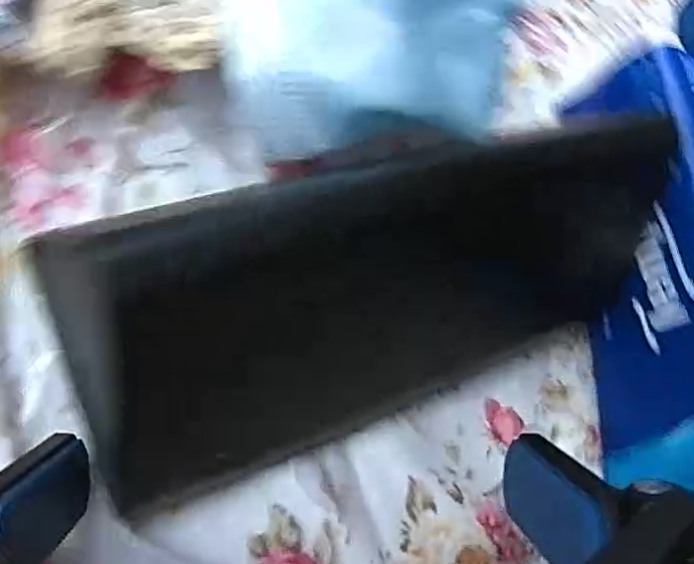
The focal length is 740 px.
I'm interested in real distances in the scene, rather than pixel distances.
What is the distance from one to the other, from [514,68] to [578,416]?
0.128 metres

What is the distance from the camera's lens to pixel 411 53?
14.7 cm

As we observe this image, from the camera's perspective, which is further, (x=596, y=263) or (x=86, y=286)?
(x=596, y=263)

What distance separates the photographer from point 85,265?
0.110 m

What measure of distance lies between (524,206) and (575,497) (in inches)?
3.13

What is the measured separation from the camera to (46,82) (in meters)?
0.178

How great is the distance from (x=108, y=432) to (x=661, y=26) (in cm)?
32.9

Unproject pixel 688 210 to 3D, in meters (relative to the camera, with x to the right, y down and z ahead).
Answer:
(0.103, -0.021, 0.205)

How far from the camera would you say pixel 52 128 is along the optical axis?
17.6cm

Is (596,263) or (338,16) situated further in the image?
(596,263)

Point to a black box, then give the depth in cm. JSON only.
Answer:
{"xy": [346, 300], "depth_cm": 14.7}

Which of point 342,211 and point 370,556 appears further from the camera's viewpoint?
point 370,556

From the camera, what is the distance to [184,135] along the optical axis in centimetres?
19.4

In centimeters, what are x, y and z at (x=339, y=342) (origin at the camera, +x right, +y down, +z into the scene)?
(-0.1, 1.2, 15.1)

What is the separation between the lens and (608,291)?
0.721 feet

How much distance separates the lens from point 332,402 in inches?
6.29

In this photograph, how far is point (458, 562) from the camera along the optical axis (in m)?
0.196

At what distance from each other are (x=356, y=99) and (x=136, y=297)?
0.201ft
